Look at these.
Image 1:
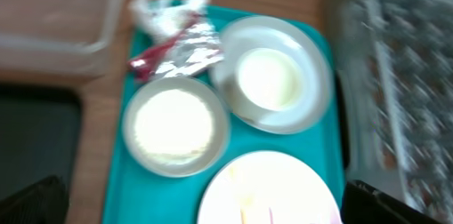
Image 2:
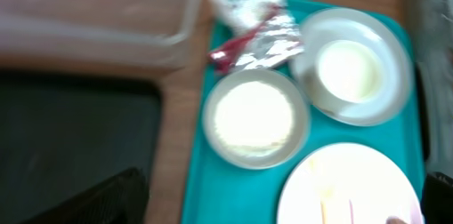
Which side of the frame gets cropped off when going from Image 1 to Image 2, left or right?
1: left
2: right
2: right
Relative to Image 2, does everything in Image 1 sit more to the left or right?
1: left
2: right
1: left
